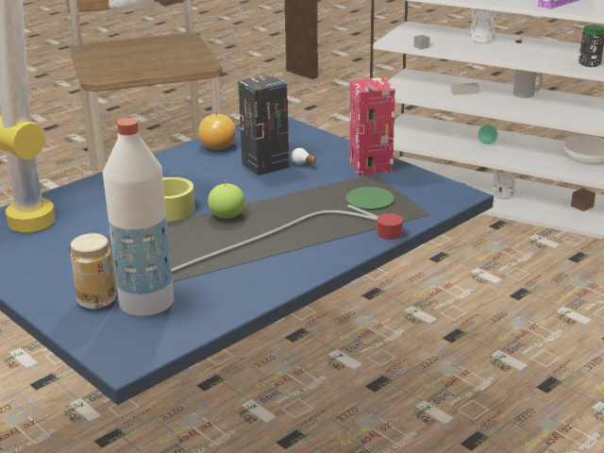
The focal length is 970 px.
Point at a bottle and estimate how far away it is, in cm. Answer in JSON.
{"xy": [138, 224], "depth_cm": 145.0}
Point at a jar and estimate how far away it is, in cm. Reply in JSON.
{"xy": [92, 271], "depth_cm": 150.6}
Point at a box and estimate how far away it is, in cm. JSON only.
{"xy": [372, 125], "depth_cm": 193.0}
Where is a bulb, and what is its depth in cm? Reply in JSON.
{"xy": [302, 157], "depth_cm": 200.4}
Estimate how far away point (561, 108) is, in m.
2.98
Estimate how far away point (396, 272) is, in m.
2.80
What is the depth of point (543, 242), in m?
2.94
